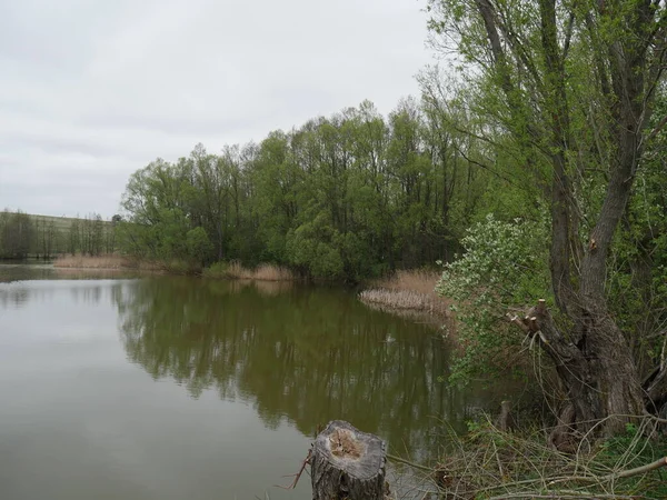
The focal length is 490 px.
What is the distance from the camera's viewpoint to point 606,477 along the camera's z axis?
3.37 meters

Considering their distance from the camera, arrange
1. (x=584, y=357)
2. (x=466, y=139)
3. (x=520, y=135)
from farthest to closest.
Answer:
(x=466, y=139)
(x=520, y=135)
(x=584, y=357)

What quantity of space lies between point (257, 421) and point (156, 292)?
2140cm

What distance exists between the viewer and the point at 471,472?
4.39 m

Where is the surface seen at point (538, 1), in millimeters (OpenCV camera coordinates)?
(2484, -3009, 5895)

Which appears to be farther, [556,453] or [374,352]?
[374,352]

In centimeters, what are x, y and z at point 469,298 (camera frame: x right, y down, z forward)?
(238, 85, 851)

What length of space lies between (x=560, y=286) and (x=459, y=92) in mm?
3203

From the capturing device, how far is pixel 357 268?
1294 inches

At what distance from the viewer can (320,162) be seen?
36.1 metres

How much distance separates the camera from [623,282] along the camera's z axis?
230 inches

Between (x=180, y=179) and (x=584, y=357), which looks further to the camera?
(x=180, y=179)

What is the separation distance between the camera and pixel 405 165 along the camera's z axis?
30.3m

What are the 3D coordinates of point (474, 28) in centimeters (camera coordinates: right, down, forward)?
(191, -301, 661)

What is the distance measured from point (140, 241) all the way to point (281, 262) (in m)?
16.1

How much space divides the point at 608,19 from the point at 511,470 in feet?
14.4

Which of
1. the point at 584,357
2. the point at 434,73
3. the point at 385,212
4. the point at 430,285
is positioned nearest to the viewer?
the point at 584,357

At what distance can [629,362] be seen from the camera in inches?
187

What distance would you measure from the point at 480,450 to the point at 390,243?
89.6ft

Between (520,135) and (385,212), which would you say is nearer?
(520,135)

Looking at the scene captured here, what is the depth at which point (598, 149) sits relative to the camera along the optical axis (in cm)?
551

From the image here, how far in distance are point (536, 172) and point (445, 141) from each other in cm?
2373

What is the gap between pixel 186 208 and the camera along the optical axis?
44.8 meters
